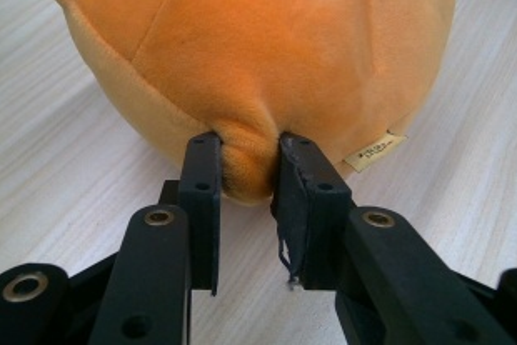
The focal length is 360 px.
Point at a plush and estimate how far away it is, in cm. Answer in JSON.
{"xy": [257, 37], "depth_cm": 9.0}
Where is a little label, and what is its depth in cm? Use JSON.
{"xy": [374, 149], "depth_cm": 11.1}
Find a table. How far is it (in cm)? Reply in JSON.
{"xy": [15, 162], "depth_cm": 17.8}
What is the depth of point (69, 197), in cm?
16.6
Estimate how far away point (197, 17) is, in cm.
9.1
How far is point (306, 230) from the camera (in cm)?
7.6
